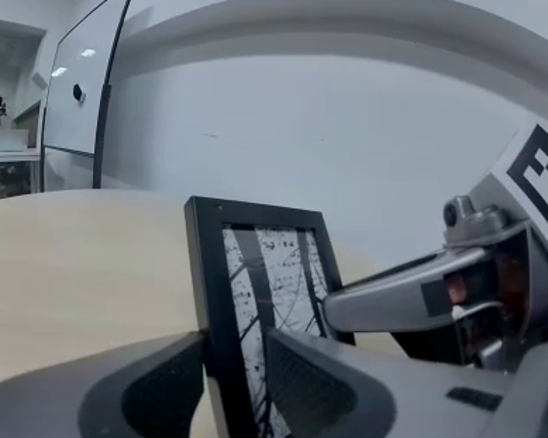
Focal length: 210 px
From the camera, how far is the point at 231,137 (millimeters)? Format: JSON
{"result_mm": 817}

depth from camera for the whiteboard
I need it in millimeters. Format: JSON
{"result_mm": 733}

